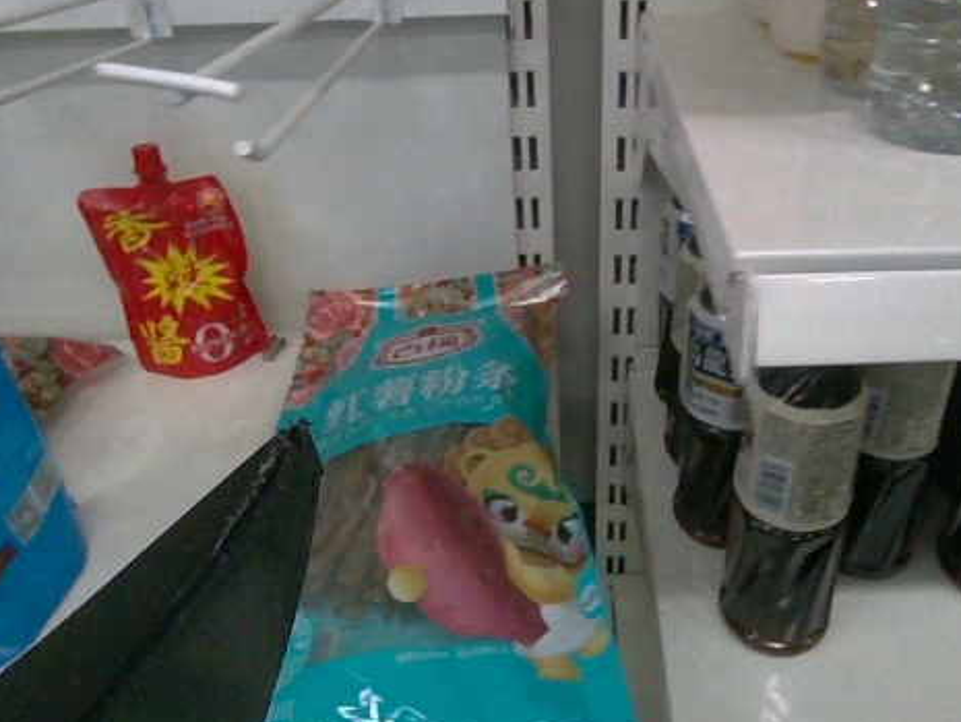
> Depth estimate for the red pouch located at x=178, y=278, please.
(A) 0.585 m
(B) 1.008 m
(A)
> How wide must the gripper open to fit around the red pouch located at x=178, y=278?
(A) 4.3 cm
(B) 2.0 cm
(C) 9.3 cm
(C)
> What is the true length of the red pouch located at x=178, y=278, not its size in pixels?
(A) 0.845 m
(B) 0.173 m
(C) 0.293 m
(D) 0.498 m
(B)
